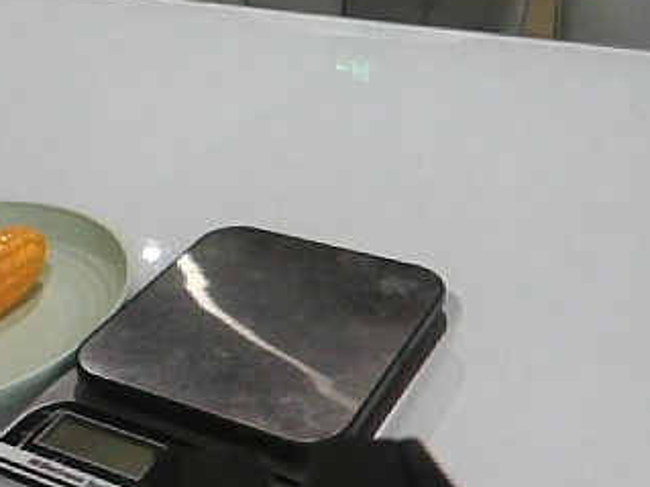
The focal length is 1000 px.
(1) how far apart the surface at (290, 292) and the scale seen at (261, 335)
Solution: Close to 0.036 m.
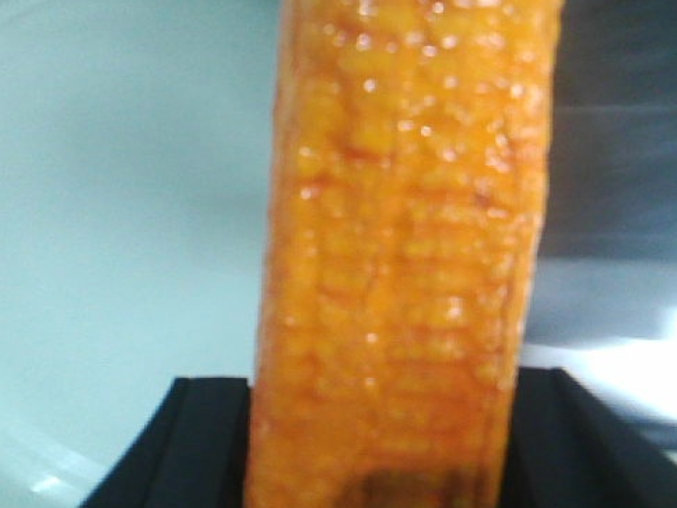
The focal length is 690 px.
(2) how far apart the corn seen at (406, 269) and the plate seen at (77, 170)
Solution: Close to 0.163 m.
